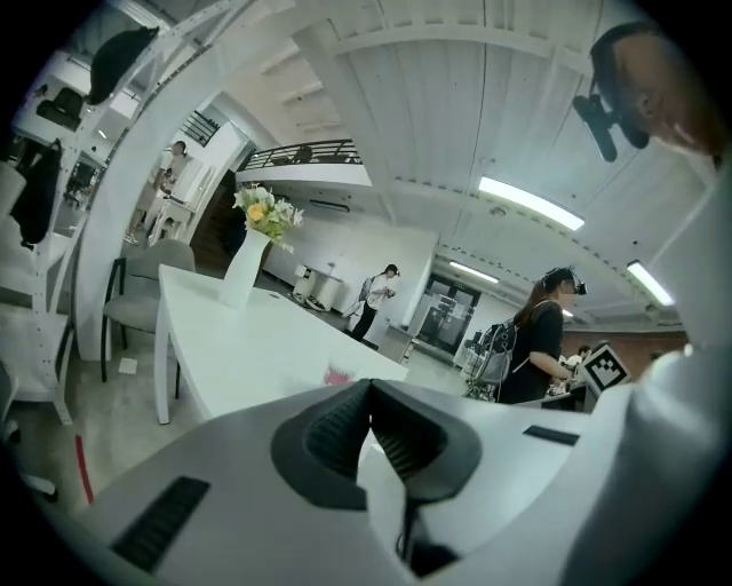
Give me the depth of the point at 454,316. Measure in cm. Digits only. 458
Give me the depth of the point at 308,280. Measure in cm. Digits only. 362
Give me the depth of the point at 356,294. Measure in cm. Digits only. 370
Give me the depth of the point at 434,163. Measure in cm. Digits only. 184
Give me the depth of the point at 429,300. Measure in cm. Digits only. 236
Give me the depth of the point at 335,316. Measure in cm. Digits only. 349
